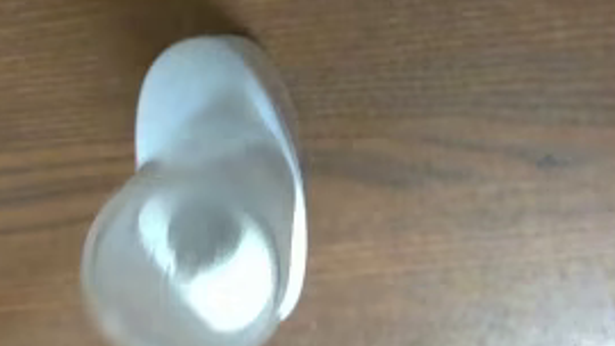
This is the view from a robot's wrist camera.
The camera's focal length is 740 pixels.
depth from camera for the spot at x=23, y=71
[m] 0.236 m
depth from camera for the spot at x=240, y=92
[m] 0.214 m
depth from camera for the spot at x=607, y=210
[m] 0.251 m
depth from camera for the spot at x=436, y=92
[m] 0.242 m
depth from camera for the spot at x=600, y=71
[m] 0.242 m
